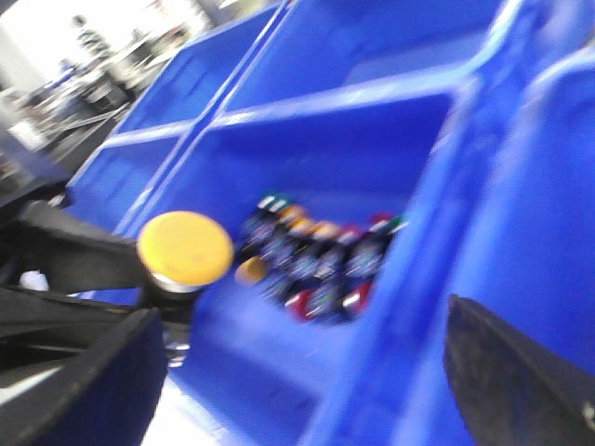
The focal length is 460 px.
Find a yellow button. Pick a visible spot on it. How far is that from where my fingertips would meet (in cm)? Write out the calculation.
Where the fingertips would meet: pixel (306, 337), depth ≈ 11.7 cm
Yellow button: pixel (184, 246), depth ≈ 19.2 cm
Forward = object depth − fingertip depth = 19.2 − 11.7 = 7.5 cm
Right of the fingertips ≈ -4.9 cm
Down from the fingertips ≈ -1.8 cm
Straight-line distance = √(forward² + right² + down²) = √(7.5² + (-4.9)² + (-1.8)²) = 9.1 cm
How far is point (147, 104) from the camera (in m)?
1.041
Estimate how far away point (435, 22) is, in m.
0.719
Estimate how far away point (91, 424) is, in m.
0.080
